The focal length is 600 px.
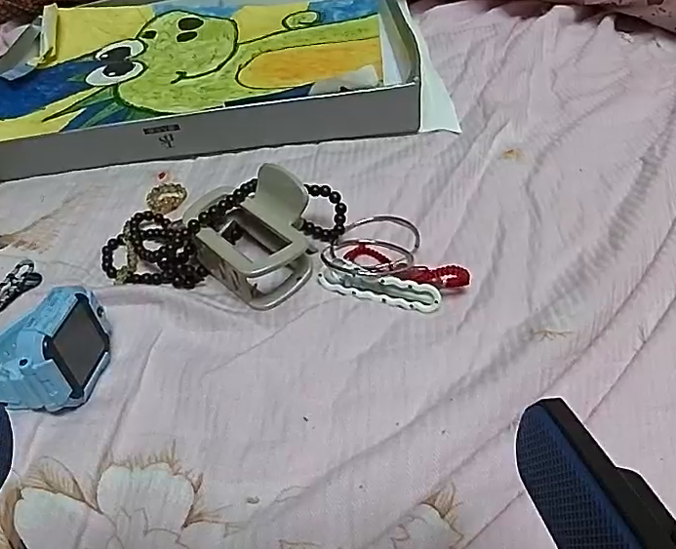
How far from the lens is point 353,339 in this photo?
0.828ft

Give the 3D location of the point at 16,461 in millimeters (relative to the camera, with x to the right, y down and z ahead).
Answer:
(-126, 78, 208)

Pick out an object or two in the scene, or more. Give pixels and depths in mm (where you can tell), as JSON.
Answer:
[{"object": "dark bead bracelet", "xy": [159, 251]}, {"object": "red cord", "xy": [388, 259]}, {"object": "shallow grey box", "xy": [177, 142], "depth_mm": 364}]

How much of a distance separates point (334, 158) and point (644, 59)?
0.896ft

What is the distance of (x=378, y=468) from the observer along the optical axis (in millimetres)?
205

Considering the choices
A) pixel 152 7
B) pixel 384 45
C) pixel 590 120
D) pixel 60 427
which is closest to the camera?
pixel 60 427

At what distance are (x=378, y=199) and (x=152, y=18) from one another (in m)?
0.351

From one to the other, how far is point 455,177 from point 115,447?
0.225 m

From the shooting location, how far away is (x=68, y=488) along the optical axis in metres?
0.202

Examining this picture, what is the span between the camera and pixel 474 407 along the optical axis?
0.718ft

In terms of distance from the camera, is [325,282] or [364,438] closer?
[364,438]

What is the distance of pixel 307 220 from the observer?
1.029 ft

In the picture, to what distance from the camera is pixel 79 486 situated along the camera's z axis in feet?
0.667

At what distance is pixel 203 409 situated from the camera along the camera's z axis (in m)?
0.230

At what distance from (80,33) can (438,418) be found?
1.659 ft

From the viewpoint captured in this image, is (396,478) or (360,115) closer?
(396,478)

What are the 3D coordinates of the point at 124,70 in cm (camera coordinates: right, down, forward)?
(-18.2, -17.6, 47.3)

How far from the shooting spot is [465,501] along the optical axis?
7.42 inches
